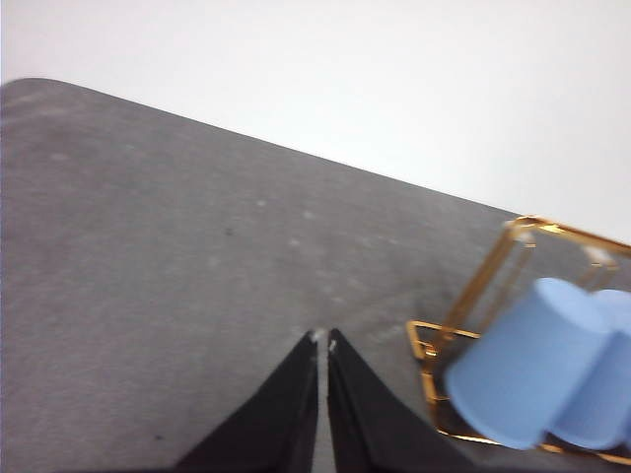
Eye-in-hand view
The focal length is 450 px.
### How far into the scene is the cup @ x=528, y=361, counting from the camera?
30.9 centimetres.

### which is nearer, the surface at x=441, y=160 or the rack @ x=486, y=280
The rack @ x=486, y=280.

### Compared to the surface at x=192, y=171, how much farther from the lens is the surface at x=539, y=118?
14.6 centimetres.

